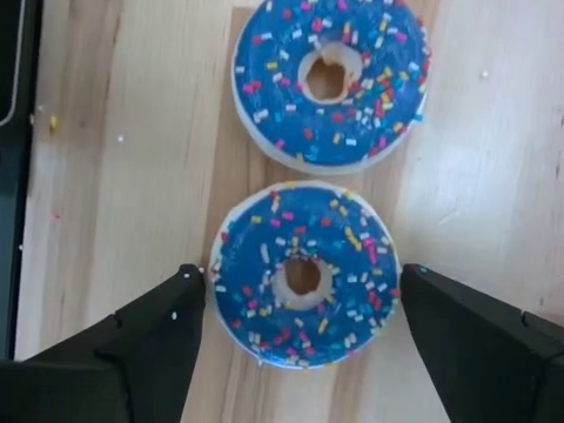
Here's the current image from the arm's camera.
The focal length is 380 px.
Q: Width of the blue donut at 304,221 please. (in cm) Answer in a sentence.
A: That'd be about 5 cm.
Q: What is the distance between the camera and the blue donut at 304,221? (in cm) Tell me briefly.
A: Roughly 9 cm.
